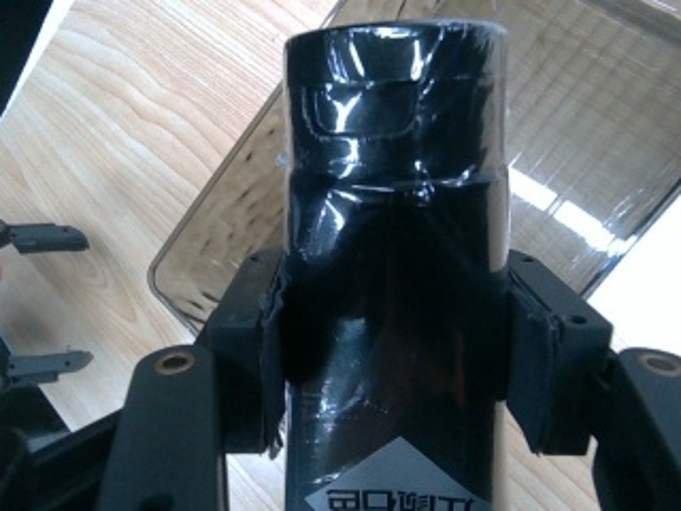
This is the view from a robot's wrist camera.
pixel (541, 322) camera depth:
2.9 in.
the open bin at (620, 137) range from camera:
8.9 in.
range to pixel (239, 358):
2.8 in.
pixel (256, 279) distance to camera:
3.4 in.
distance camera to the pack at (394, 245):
2.9 in.
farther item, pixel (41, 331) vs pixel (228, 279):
Pixel (41, 331).
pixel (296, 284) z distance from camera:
3.3 in.
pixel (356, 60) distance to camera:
2.7 in.
